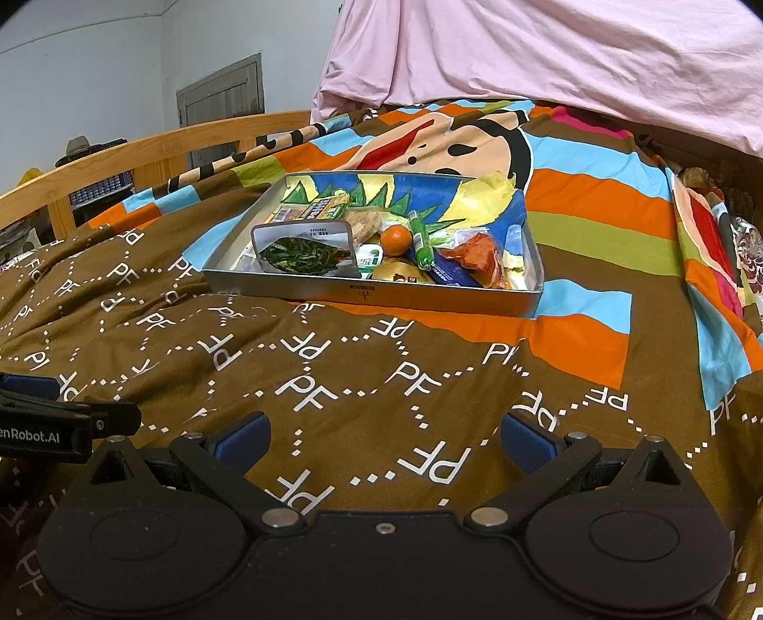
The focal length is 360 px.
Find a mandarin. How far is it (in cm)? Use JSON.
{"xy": [397, 239], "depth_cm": 36.7}
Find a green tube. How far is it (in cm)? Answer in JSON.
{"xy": [421, 241], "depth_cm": 36.3}
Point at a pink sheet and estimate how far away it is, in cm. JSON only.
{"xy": [525, 53], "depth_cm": 53.6}
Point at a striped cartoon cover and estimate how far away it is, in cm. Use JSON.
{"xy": [596, 201], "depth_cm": 41.2}
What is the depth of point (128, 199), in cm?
46.8
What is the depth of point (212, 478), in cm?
6.3
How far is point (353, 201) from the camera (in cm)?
49.7
